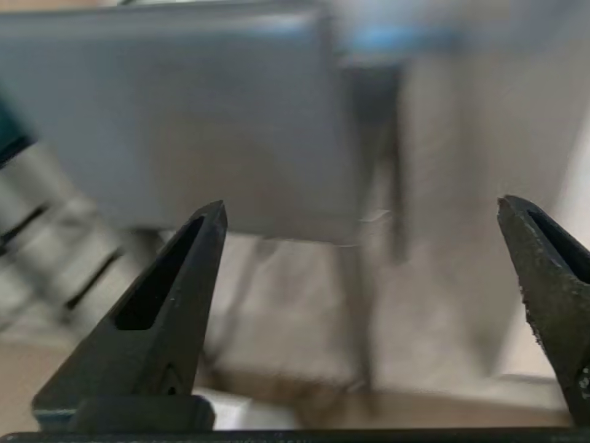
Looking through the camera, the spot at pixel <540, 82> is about 48.1 cm away.
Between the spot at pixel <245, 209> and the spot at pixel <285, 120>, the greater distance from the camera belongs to the spot at pixel <245, 209>.
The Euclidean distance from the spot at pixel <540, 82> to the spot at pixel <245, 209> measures 40.7 cm.
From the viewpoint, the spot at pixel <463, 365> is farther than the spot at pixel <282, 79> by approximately 50.7 cm.
